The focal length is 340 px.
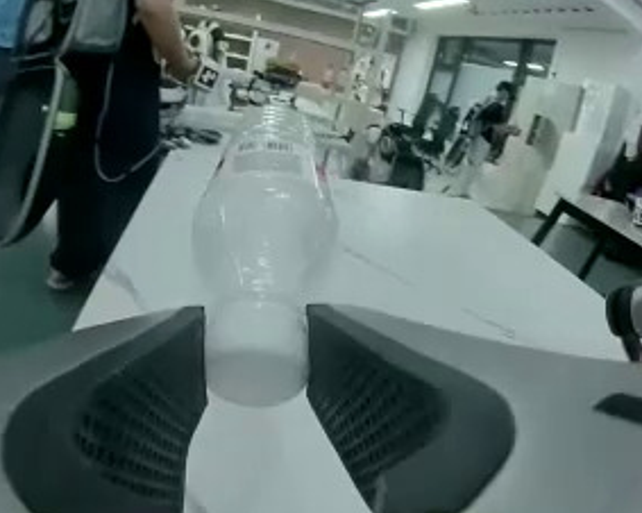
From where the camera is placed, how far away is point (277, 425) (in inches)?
9.14

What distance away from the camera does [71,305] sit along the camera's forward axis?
1071 mm

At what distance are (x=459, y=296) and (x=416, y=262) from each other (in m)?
0.076

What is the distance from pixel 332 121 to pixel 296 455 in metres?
3.080

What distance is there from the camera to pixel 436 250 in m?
0.534

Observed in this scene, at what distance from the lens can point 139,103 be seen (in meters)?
0.738

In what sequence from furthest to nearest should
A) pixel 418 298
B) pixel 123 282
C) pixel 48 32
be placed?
pixel 48 32 → pixel 418 298 → pixel 123 282

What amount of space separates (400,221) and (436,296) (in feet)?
0.650

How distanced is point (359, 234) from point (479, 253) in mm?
213

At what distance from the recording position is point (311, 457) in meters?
0.221

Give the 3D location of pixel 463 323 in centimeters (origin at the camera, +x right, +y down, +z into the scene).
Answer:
(15.6, 7.7, 39.1)

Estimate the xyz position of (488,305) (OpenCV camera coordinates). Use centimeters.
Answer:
(20.7, 6.7, 43.6)

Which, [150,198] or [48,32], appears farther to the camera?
[48,32]

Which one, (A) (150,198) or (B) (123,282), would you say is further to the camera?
(A) (150,198)

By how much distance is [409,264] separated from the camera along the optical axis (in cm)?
47.5

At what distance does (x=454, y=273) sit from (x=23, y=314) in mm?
1263

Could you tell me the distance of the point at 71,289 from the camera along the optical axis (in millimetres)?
1118

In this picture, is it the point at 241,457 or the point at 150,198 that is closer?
the point at 241,457

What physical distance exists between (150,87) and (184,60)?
0.124 m

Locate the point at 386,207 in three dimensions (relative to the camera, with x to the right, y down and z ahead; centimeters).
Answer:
(12.1, -8.5, 63.3)

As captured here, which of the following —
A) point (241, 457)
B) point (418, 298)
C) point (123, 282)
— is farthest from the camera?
point (418, 298)

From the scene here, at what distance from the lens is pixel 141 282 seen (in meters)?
0.291

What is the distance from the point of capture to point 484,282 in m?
0.483
